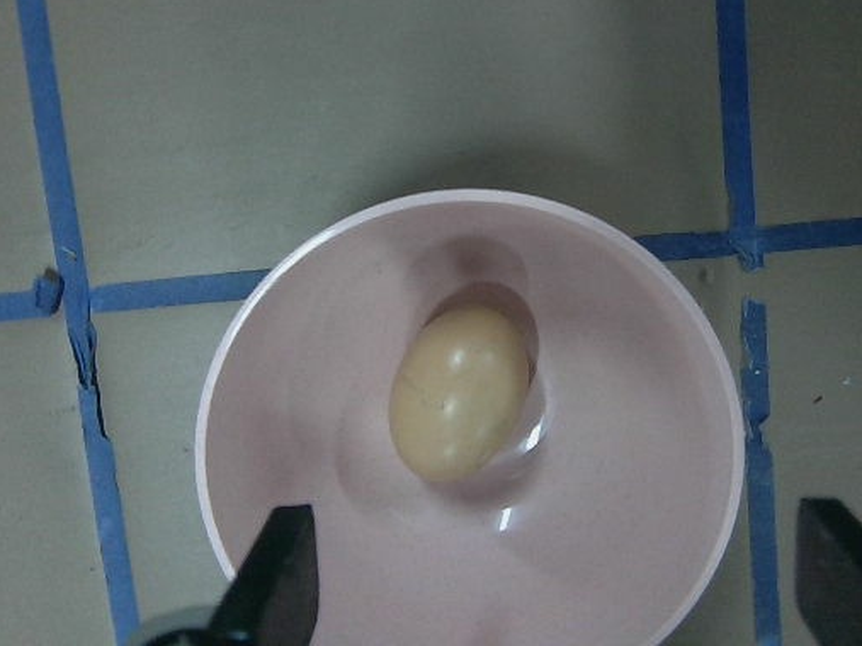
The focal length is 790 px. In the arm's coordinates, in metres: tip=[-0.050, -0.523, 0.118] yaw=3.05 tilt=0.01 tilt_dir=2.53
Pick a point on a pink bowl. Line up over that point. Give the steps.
Pink bowl: pixel (589, 536)
Where the gripper would land: (523, 384)
Gap right in the picture ≈ 0.020 m
Gap up in the picture ≈ -0.045 m
Picture right, in the arm's axes = (cos(yaw), sin(yaw)) = (cos(3.05), sin(3.05)) = (-0.996, 0.091)
Picture up, in the arm's axes = (-sin(yaw), cos(yaw)) = (-0.091, -0.996)
Move = gap right × picture right + gap up × picture up = 0.020 × (-0.996, 0.091) + (-0.045) × (-0.091, -0.996) = (-0.016, 0.047) m
Goal = tip + move = (-0.050, -0.523) + (-0.016, 0.047) = (-0.066, -0.476) m
Length of the move = √((-0.016)² + 0.047²) = 0.050 m
Lined up before the move (within 0.02 m)? 0.050 ≥ 0.02, so no
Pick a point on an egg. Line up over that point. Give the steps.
Egg: pixel (463, 373)
Where the gripper would land: (523, 384)
Gap right in the picture ≈ -0.020 m
Gap up in the picture ≈ 0.006 m
Picture right, in the arm's axes = (cos(yaw), sin(yaw)) = (cos(3.05), sin(3.05)) = (-0.996, 0.091)
Picture up, in the arm's axes = (-sin(yaw), cos(yaw)) = (-0.091, -0.996)
Move = gap right × picture right + gap up × picture up = -0.020 × (-0.996, 0.091) + 0.006 × (-0.091, -0.996) = (0.019, -0.008) m
Goal = tip + move = (-0.050, -0.523) + (0.019, -0.008) = (-0.031, -0.531) m
Length of the move = √(0.019² + (-0.008)²) = 0.021 m
Lined up before the move (within 0.02 m)? 0.021 ≥ 0.02, so no
